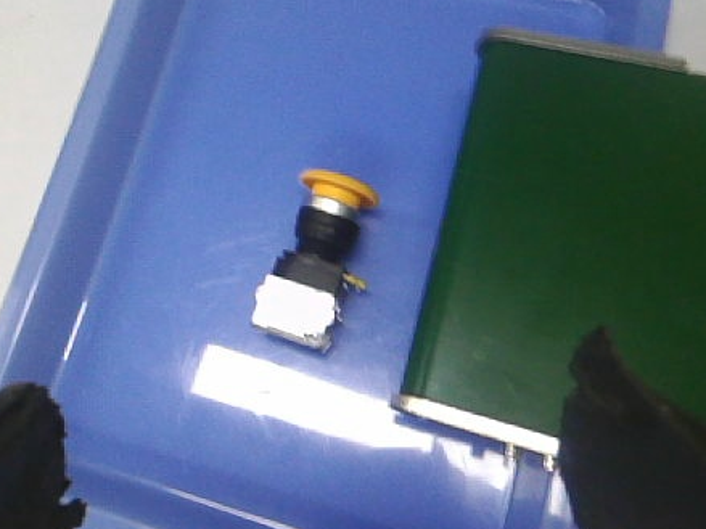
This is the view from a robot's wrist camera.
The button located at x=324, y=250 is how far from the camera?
34.8 cm

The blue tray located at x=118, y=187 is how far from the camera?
38.9 cm

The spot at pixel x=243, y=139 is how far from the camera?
39.8 cm

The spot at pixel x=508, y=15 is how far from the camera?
40.4 cm

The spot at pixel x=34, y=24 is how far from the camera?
42.2 cm

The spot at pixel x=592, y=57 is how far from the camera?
32.3 cm

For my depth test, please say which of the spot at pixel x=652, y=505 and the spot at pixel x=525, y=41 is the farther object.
The spot at pixel x=525, y=41

